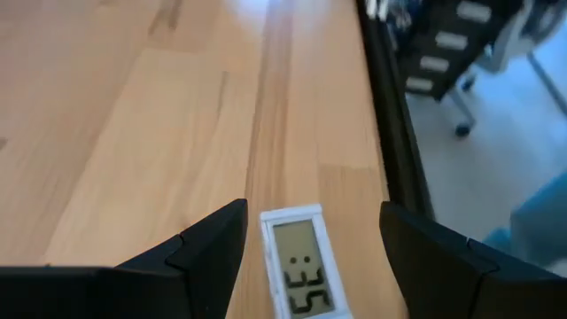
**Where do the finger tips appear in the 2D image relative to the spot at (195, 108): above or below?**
Below

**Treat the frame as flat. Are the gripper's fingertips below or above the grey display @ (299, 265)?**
Above

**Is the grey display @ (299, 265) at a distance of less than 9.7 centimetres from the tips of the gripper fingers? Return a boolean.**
True

